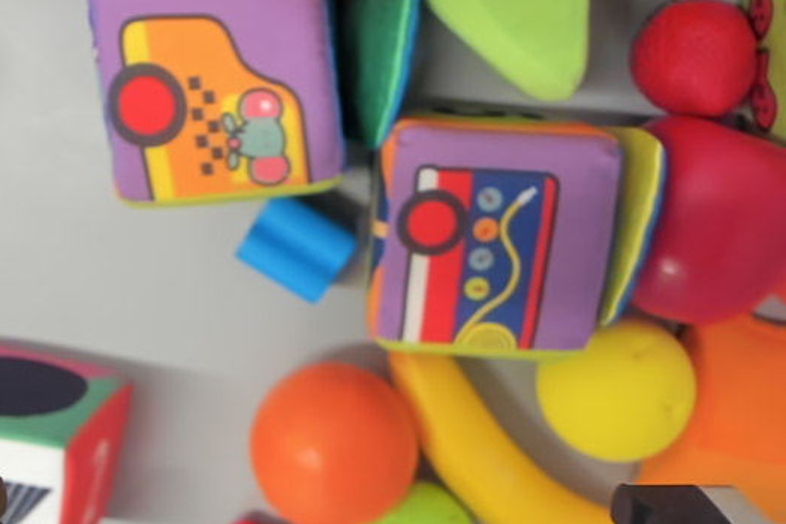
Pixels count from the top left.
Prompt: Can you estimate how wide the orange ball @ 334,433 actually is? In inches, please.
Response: roughly 2.7 inches

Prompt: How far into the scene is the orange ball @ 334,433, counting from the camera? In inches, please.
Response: roughly 11.8 inches

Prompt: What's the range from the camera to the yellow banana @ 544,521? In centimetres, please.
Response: roughly 33.8 centimetres

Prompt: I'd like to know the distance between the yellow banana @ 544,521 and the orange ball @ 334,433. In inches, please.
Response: roughly 4.4 inches

